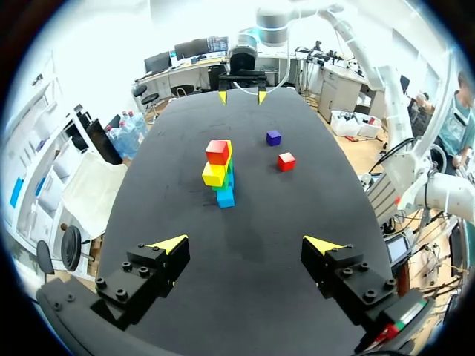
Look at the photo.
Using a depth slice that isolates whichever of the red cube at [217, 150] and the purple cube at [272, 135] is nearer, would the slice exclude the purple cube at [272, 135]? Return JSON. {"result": "yes"}
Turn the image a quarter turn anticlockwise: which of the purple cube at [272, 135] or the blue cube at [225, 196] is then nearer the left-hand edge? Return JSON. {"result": "the purple cube"}
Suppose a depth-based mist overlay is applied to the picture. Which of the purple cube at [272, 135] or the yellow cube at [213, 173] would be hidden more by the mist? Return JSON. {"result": "the purple cube"}
